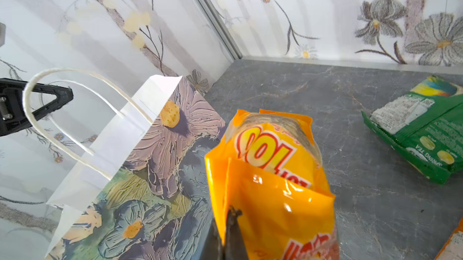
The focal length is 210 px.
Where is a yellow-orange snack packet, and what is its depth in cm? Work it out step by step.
Position in the image: (267, 180)
Endpoints: (213, 213), (334, 199)
Span in the image = √((334 - 213)² + (213 - 199)²) = 122 px
Physical span ≈ 5.2 cm
Distance = focal length × physical span / span in the image = 210 × 5.2 / 122 = 9.0 cm
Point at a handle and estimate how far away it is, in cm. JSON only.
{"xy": [31, 116], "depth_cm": 26.5}
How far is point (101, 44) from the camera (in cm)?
60.4
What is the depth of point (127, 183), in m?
0.208
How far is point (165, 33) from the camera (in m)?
0.694
